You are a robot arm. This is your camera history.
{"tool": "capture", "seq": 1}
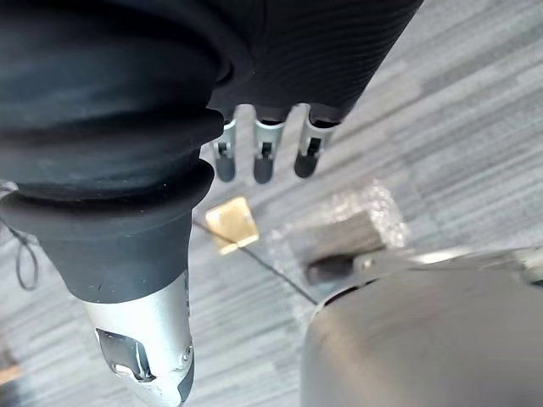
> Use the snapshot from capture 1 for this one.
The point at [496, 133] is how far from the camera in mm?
574 mm.
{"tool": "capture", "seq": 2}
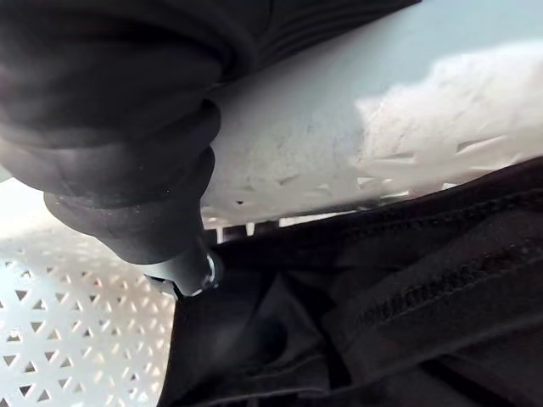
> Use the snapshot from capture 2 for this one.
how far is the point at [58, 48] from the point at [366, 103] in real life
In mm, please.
roughly 59 mm
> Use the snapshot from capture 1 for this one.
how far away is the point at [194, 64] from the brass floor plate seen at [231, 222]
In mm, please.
About 657 mm.
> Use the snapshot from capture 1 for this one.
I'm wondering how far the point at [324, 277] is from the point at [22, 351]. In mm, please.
Straight line: 1023 mm.
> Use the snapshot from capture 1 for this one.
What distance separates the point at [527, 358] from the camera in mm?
It's roughly 102 mm from the lens.
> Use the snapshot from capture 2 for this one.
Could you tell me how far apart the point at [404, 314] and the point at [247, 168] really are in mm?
My estimate is 69 mm.
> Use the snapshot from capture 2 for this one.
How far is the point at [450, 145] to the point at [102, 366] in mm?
199 mm or so.
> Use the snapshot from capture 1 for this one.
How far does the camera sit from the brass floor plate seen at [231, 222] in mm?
Estimated at 690 mm.
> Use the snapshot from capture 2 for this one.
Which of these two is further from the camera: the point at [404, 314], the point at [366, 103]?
My answer is the point at [404, 314].
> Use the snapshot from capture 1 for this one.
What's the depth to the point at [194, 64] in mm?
Around 39 mm.
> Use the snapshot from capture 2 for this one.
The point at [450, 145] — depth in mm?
70 mm or so.
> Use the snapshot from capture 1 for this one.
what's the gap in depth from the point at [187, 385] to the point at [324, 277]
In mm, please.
It's 505 mm deeper.
